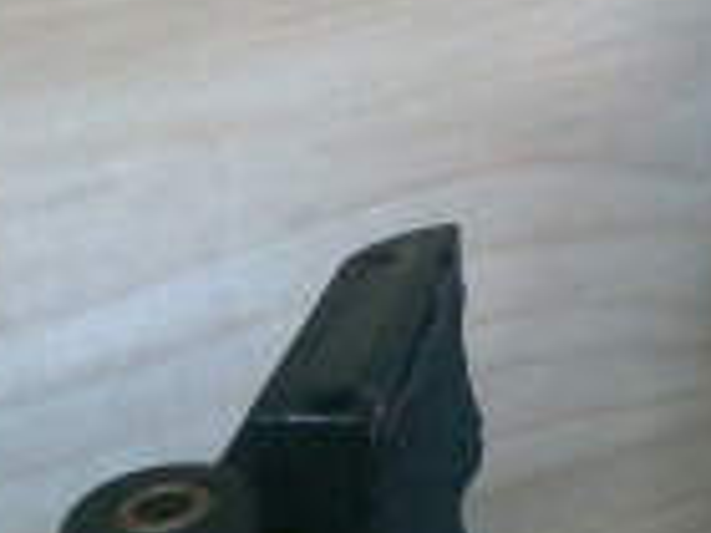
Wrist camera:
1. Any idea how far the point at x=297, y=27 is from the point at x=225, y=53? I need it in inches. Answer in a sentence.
From the point at x=297, y=27 to the point at x=225, y=53 it is 0.5 inches.
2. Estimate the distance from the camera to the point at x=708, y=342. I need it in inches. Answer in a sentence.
In camera coordinates, the point at x=708, y=342 has a depth of 6.6 inches.
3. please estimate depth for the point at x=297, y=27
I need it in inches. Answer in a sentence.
The point at x=297, y=27 appears at a camera distance of 7.5 inches.
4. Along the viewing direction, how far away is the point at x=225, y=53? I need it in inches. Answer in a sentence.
The depth of the point at x=225, y=53 is 7.5 inches.
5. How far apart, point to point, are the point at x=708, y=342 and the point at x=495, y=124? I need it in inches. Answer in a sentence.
Measured in 3D, the distance from the point at x=708, y=342 to the point at x=495, y=124 is 2.0 inches.
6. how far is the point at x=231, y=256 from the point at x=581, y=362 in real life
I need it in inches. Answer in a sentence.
The distance from the point at x=581, y=362 to the point at x=231, y=256 is 2.2 inches.
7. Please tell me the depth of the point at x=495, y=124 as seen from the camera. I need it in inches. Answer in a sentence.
Seen from the camera, the point at x=495, y=124 lies at a depth of 7.2 inches.
